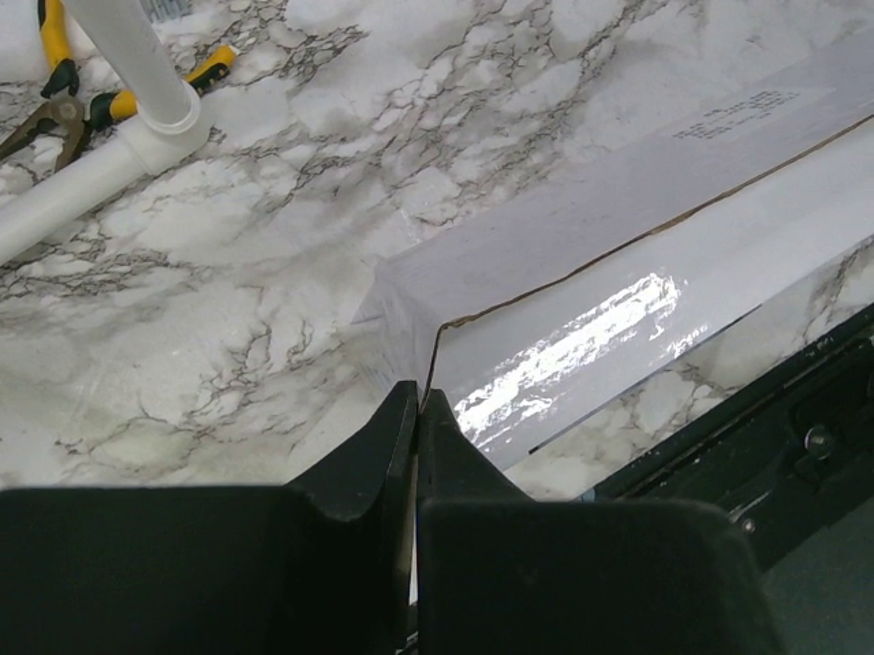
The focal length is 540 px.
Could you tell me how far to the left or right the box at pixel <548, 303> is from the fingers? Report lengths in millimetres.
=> right 43 mm
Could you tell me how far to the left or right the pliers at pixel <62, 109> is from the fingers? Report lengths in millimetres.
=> left 222 mm
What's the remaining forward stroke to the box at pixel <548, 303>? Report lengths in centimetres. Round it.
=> 4 cm
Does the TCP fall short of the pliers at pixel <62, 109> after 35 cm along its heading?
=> no
